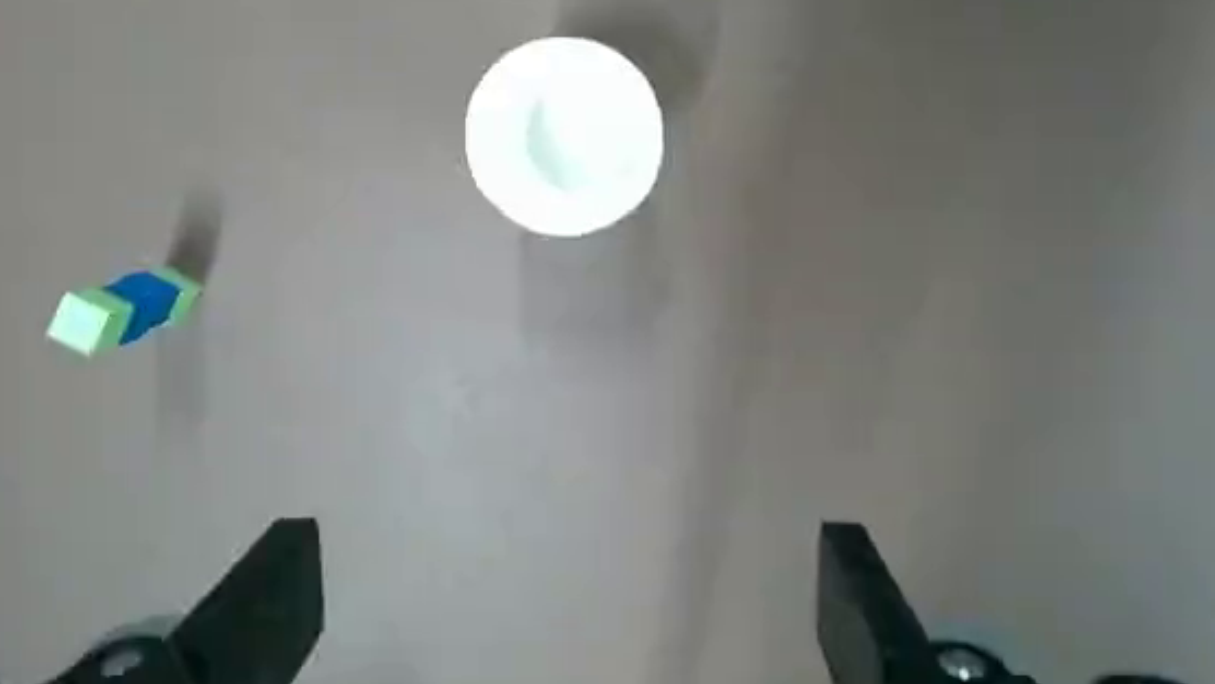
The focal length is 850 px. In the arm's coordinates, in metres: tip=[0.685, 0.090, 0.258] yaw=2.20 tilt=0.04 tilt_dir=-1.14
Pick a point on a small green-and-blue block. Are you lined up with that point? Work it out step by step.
Small green-and-blue block: pixel (123, 313)
Where the gripper would land: (631, 298)
Offset right in the picture ~ -0.218 m
Offset up in the picture ~ 0.003 m
Picture right, in the arm's axes = (cos(yaw), sin(yaw)) = (cos(2.20), sin(2.20)) = (-0.589, 0.808)
Picture up, in the arm's axes = (-sin(yaw), cos(yaw)) = (-0.808, -0.589)
Move = offset right * picture right + offset up * picture up = -0.218 * (-0.589, 0.808) + 0.003 * (-0.808, -0.589) = (0.126, -0.178) m
New position = tip + move = (0.685, 0.090) + (0.126, -0.178) = (0.811, -0.088) m
Length of the move = sqrt(0.126**2 + (-0.178)**2) = 0.218 m
Lined up (within 0.02 m)? 0.218 >= 0.02, so no
